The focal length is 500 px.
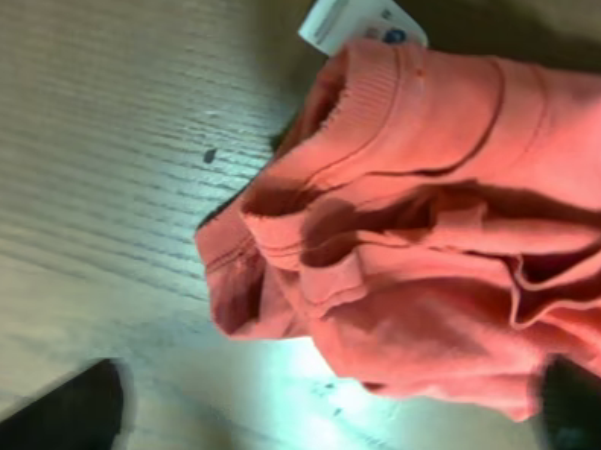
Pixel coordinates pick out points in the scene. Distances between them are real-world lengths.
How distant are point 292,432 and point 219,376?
0.046 m

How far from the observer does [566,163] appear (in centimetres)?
15.5

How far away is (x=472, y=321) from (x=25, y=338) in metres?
0.189

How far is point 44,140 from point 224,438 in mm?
156

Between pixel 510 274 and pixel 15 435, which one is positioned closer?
pixel 15 435

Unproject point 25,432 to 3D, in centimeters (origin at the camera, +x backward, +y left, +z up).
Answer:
(-7.0, 3.7, -2.8)

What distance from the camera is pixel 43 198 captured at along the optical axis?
0.199 m

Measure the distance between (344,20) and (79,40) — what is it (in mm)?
92

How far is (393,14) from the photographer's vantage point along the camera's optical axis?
6.49 inches

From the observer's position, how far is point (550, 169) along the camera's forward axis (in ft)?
0.511

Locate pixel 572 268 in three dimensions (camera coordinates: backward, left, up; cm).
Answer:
(-16.8, -9.6, -1.5)

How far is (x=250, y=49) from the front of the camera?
17.2 centimetres

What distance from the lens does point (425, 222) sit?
0.165 metres

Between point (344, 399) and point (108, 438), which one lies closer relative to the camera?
point (108, 438)

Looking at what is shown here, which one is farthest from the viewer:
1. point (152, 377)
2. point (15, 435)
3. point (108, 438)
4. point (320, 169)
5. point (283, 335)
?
point (152, 377)

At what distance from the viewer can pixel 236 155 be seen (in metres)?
0.188

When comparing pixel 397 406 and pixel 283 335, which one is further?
pixel 397 406

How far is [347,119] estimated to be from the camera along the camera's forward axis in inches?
5.48

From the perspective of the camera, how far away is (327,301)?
168mm

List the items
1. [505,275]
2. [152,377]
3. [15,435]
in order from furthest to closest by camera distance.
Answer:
[152,377] → [505,275] → [15,435]

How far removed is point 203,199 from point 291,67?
0.061m

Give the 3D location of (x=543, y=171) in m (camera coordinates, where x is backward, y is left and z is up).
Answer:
(-0.156, -0.080, 0.018)

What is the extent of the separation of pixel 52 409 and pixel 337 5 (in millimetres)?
144
